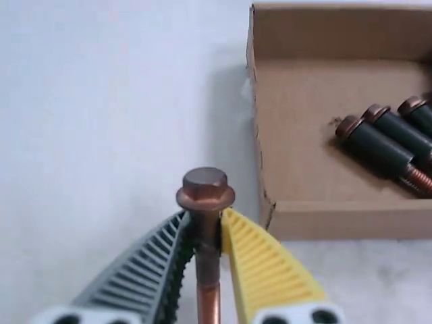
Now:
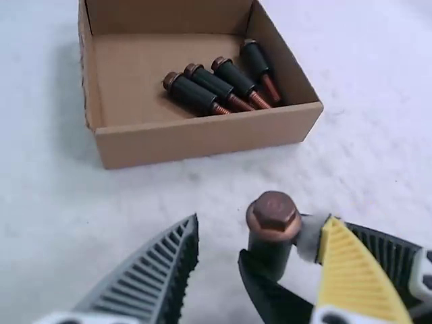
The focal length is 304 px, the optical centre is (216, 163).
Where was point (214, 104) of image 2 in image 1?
[410, 166]
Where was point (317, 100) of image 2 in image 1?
out of view
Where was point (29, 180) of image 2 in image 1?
hidden
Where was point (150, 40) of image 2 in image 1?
[315, 67]
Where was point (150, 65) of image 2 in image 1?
[316, 99]
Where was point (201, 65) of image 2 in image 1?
[389, 108]
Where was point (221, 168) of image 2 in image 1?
[412, 258]
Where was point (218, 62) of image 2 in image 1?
[411, 104]
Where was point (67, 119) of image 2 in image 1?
[222, 162]
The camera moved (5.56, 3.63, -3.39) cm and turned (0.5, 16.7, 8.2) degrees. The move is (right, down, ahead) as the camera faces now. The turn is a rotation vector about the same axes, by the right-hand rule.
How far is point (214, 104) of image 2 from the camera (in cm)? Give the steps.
Same point in image 1: (410, 166)
Lens distortion: small
Without the rotation = (410, 166) rotated by (-0.5, -16.7, -8.2) degrees = (301, 150)
Shift in x = 301 - 214 = 87 px
Pixels from centre = 301 - 216 = 85 px
Depth = (focal length * move right - pixels from centre * move ahead) / shift = (304 * 5.56 - 85 * (-3.39)) / 87 = (1690.24 - (-288.15)) / 87 = 1978.39 / 87 = 22.7 cm
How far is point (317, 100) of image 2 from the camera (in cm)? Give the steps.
Same point in image 1: out of view, so can't triangulate
Depth by eye: about 21.6 cm
